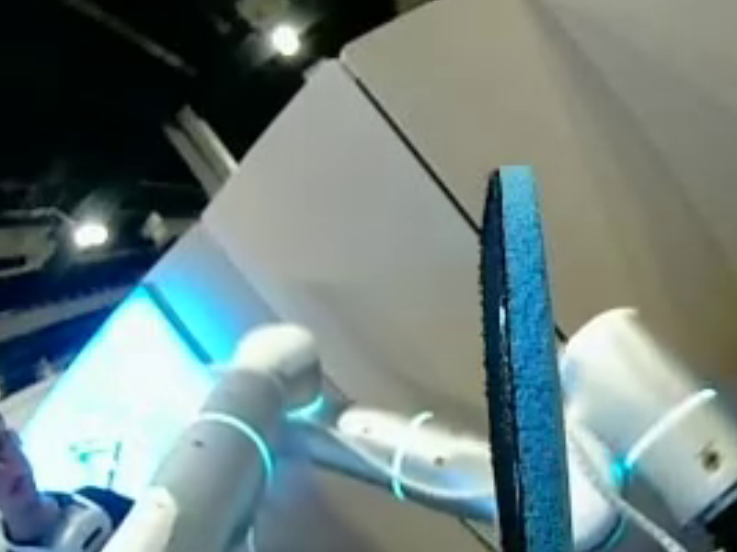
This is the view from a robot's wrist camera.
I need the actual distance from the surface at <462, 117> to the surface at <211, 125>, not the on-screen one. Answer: About 4.16 m, straight-line.
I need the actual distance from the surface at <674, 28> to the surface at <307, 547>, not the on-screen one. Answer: About 2.30 m, straight-line.
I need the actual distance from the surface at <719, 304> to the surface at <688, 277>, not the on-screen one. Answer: About 0.17 m, straight-line.
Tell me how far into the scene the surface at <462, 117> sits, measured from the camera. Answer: I'd estimate 1.68 m.
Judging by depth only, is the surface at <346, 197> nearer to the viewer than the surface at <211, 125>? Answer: Yes
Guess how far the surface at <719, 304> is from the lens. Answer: About 1.75 m.
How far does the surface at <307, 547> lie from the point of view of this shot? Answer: It's 2.08 m away.
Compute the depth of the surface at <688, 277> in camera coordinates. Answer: Close to 1.74 m.
